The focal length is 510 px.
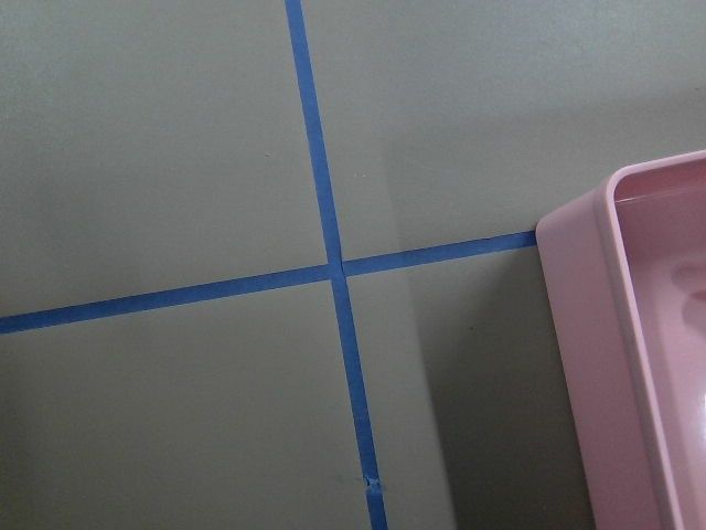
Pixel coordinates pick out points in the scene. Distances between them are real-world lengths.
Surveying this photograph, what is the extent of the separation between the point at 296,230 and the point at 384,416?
0.13 metres

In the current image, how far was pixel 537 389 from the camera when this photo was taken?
0.33 m

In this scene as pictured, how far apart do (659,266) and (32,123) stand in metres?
0.41

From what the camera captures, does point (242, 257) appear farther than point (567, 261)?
Yes

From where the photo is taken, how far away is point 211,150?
0.32m

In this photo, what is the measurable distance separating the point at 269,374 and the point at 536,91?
0.825ft

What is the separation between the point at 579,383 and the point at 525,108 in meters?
0.18

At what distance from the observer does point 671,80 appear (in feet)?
1.12

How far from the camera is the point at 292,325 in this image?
32.0 cm

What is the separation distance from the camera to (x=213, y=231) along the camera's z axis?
0.32m

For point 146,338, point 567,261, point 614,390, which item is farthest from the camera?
point 146,338

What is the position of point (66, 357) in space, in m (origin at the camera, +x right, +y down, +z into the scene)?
(-0.174, 0.054, 0.311)

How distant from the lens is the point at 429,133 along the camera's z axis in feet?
1.09

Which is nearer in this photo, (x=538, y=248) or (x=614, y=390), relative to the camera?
(x=614, y=390)

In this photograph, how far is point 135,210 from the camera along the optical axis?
318mm

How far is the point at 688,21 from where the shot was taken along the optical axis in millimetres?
346

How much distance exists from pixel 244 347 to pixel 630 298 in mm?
214

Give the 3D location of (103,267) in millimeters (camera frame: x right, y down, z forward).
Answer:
(-154, 0, 315)

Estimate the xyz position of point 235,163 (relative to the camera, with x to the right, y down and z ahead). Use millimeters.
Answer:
(-74, -65, 323)

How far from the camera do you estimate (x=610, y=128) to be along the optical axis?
339mm

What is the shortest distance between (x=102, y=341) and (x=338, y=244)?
0.16 m

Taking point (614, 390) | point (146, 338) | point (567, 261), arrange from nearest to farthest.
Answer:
1. point (614, 390)
2. point (567, 261)
3. point (146, 338)

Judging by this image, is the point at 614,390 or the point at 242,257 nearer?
the point at 614,390
